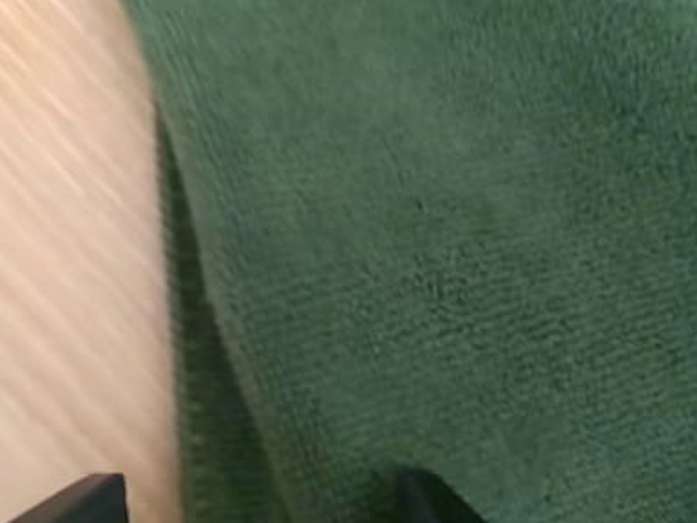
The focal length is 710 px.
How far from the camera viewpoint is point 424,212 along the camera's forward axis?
5.04 inches

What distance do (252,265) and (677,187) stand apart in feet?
0.27

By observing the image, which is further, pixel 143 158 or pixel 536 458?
pixel 143 158

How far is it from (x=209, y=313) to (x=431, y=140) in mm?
52

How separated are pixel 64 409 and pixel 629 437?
0.10m

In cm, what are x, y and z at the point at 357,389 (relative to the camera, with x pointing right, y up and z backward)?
(0.2, -2.2, -11.8)

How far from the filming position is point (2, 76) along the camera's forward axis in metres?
0.14

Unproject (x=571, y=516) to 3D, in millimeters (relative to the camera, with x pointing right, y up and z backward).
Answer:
(38, -44, -117)

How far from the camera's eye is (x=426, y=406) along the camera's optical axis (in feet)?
0.39

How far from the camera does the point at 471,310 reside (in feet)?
0.41

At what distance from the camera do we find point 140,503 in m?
0.12

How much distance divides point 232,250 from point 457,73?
0.06 meters

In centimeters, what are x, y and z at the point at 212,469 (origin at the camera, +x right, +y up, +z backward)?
(-2.4, -3.6, -12.0)

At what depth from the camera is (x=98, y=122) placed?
141mm

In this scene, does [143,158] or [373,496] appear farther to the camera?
[143,158]

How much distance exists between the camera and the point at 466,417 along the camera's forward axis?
119mm

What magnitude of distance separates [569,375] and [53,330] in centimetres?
9.5

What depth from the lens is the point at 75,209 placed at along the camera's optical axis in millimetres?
137

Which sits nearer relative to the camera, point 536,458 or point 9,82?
point 536,458

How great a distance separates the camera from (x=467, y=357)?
0.12 m

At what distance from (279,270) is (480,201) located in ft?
0.13
